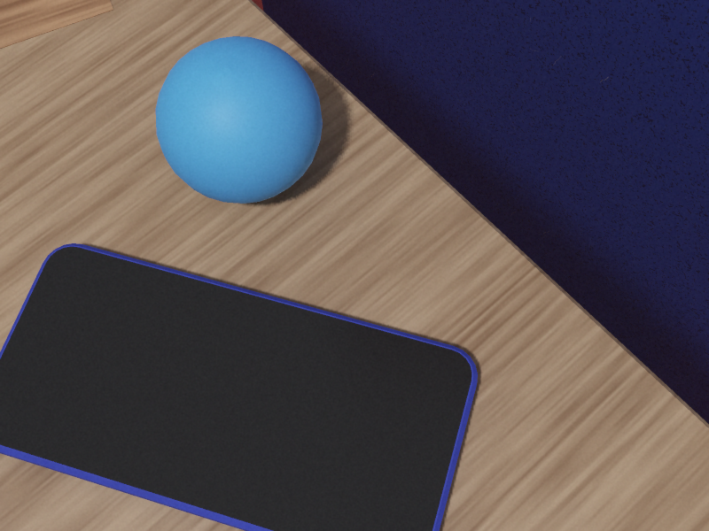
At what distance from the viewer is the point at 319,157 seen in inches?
13.11

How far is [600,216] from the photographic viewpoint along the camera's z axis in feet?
2.51

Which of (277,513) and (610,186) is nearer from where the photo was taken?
(277,513)

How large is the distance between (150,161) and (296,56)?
7.1cm

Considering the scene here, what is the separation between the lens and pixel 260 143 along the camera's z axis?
0.927 feet

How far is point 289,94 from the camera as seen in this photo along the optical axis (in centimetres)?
28.6

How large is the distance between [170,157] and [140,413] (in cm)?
8.4

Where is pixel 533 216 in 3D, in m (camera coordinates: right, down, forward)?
(0.174, -0.048, 0.867)

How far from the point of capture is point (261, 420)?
0.28 metres

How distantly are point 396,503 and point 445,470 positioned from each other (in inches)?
0.72

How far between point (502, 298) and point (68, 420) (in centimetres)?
15.0

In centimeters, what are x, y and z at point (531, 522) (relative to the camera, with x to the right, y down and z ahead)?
(5.5, 8.0, 27.8)

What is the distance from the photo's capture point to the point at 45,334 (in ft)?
0.98

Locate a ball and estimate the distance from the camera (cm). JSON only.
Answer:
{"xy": [238, 119], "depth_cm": 27.9}

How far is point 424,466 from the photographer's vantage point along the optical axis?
27.8 centimetres

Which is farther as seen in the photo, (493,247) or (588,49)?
(588,49)

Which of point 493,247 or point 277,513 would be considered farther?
point 493,247

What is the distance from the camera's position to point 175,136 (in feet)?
0.94
